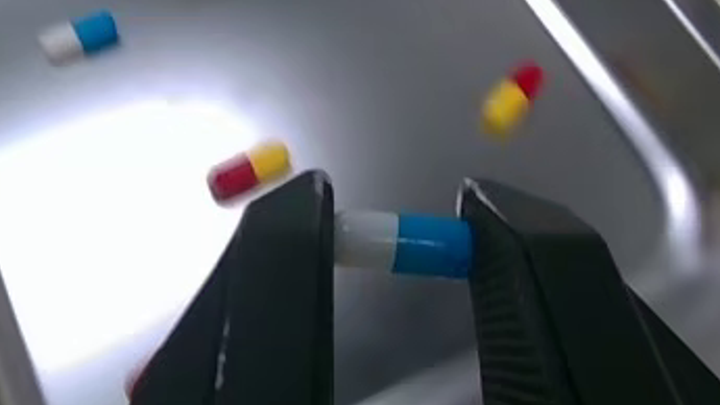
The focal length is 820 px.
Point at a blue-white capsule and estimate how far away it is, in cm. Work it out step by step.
Location: (80, 38)
Edges: (42, 49), (115, 27)
Size in pixels = √((115 - 42)² + (49 - 27)²) = 76 px
True size ≈ 2.1 cm
Distance = focal length · true size / size in pixels = 820 · 2.1 / 76 = 22.7 cm
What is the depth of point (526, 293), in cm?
7.2
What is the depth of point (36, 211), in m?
0.20
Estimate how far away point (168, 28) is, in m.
0.23
